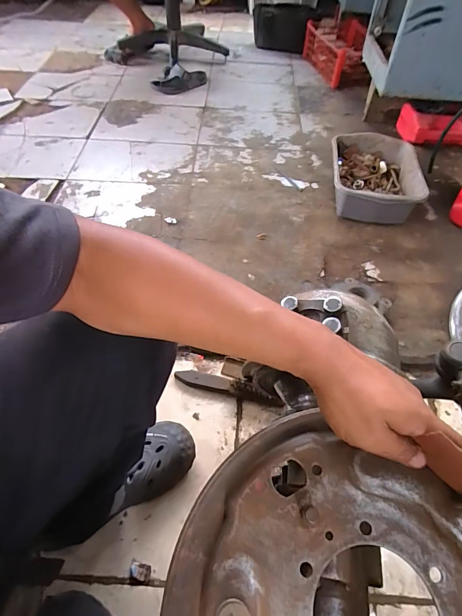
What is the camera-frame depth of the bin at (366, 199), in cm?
108.4
